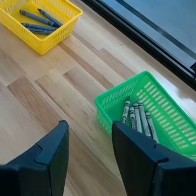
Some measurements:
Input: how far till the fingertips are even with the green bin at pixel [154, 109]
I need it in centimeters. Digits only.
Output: 18.1
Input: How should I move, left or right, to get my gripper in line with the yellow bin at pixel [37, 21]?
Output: left
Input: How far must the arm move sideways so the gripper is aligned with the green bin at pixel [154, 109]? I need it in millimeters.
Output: right 124
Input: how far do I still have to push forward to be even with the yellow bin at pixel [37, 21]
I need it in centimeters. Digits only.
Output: 31.7
